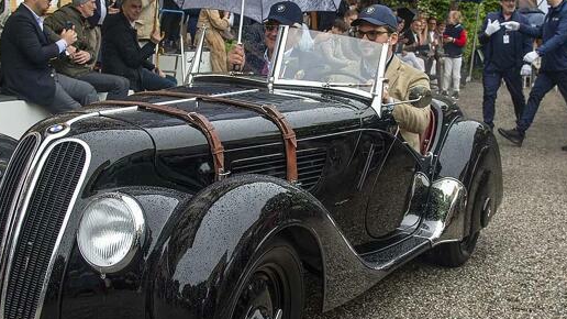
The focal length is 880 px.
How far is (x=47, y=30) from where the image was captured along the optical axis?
804cm

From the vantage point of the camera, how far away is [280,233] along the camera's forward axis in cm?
337

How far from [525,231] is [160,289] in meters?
4.83

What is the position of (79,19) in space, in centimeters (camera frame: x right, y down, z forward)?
(-203, -140, 872)

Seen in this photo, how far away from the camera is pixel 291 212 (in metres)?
3.30

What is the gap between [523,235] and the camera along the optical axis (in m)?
6.96

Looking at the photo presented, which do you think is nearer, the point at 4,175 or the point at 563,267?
the point at 4,175

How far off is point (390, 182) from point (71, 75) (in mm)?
4381

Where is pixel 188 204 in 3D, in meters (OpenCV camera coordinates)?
(-0.34, 0.16, 3.12)

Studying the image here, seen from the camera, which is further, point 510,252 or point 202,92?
point 510,252

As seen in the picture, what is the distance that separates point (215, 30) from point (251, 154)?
15.4 ft

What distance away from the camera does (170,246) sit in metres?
2.96

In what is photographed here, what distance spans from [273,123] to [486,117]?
8354mm

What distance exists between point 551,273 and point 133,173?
3499 mm

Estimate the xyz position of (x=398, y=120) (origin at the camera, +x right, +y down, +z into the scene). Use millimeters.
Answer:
(661, -225, 5178)

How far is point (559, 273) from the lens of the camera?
19.5 ft

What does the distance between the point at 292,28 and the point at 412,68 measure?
92 cm

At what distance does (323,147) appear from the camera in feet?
14.4

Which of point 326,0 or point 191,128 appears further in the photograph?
point 326,0

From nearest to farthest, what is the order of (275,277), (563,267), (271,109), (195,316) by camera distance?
(195,316), (275,277), (271,109), (563,267)

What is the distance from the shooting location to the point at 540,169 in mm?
10227

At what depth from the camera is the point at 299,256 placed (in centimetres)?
357

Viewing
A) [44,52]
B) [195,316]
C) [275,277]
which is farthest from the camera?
[44,52]
